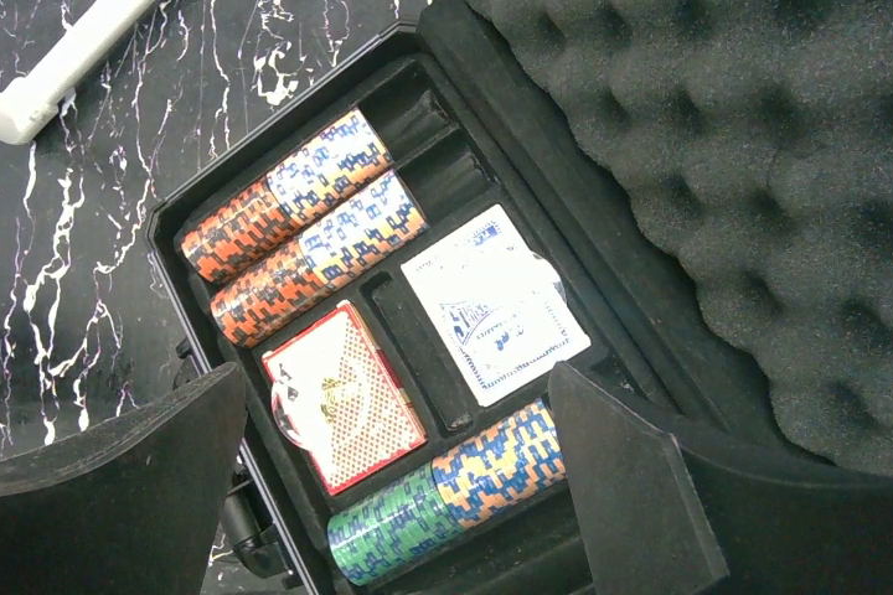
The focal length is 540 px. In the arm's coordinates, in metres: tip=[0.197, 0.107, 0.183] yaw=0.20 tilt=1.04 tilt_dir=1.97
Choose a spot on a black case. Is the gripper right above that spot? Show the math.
Black case: at (471, 127)
Where the gripper would land: (484, 372)
Offset right in the picture: about 0.000 m
Offset up in the picture: about 0.131 m
Picture right, in the arm's axes = (cos(yaw), sin(yaw)) = (cos(0.20), sin(0.20)) = (0.980, 0.199)
Picture up, in the arm's axes = (-sin(yaw), cos(yaw)) = (-0.199, 0.980)
Move = offset right * picture right + offset up * picture up = 0.000 * (0.980, 0.199) + 0.131 * (-0.199, 0.980) = (-0.026, 0.128) m
Target = tip + move = (0.197, 0.107) + (-0.026, 0.128) = (0.171, 0.235) m
Distance to move = sqrt((-0.026)^2 + 0.128^2) = 0.131 m
Lined up (within 0.02 m)? 0.131 >= 0.02, so no
